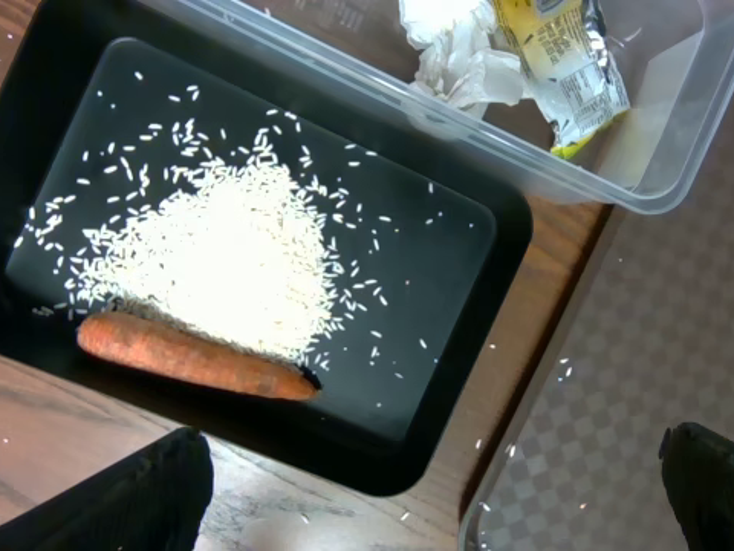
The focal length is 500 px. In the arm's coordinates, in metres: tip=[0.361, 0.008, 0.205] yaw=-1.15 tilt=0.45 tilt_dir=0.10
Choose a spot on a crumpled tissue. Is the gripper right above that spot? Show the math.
Crumpled tissue: pixel (453, 55)
Going straight down, the gripper lands at: (378, 321)
Error right in the image: about 0.037 m
Error up in the image: about 0.146 m
Image right, in the arm's axes = (cos(yaw), sin(yaw)) = (cos(-1.15), sin(-1.15)) = (0.408, -0.913)
Image up, in the arm's axes = (-sin(yaw), cos(yaw)) = (0.913, 0.408)
Move = error right * image right + error up * image up = 0.037 * (0.408, -0.913) + 0.146 * (0.913, 0.408) = (0.148, 0.026) m
Target = tip + move = (0.361, 0.008) + (0.148, 0.026) = (0.509, 0.034) m
Distance to move = sqrt(0.148^2 + 0.026^2) = 0.150 m
Lined up (within 0.02 m)? 0.150 >= 0.02, so no
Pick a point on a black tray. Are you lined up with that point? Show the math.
Black tray: pixel (461, 352)
Going straight down, the gripper lands at: (378, 321)
Error right in the image: about 0.049 m
Error up in the image: about -0.019 m
Image right, in the arm's axes = (cos(yaw), sin(yaw)) = (cos(-1.15), sin(-1.15)) = (0.408, -0.913)
Image up, in the arm's axes = (-sin(yaw), cos(yaw)) = (0.913, 0.408)
Move = error right * image right + error up * image up = 0.049 * (0.408, -0.913) + (-0.019) * (0.913, 0.408) = (0.003, -0.052) m
Target = tip + move = (0.361, 0.008) + (0.003, -0.052) = (0.364, -0.044) m
Distance to move = sqrt(0.003^2 + (-0.052)^2) = 0.052 m
Lined up (within 0.02 m)? 0.052 >= 0.02, so no
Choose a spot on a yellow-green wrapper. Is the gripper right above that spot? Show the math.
Yellow-green wrapper: pixel (568, 61)
Going straight down, the gripper lands at: (378, 321)
Error right in the image: about 0.105 m
Error up in the image: about 0.151 m
Image right, in the arm's axes = (cos(yaw), sin(yaw)) = (cos(-1.15), sin(-1.15)) = (0.408, -0.913)
Image up, in the arm's axes = (-sin(yaw), cos(yaw)) = (0.913, 0.408)
Move = error right * image right + error up * image up = 0.105 * (0.408, -0.913) + 0.151 * (0.913, 0.408) = (0.181, -0.034) m
Target = tip + move = (0.361, 0.008) + (0.181, -0.034) = (0.542, -0.026) m
Distance to move = sqrt(0.181^2 + (-0.034)^2) = 0.184 m
Lined up (within 0.02 m)? 0.184 >= 0.02, so no
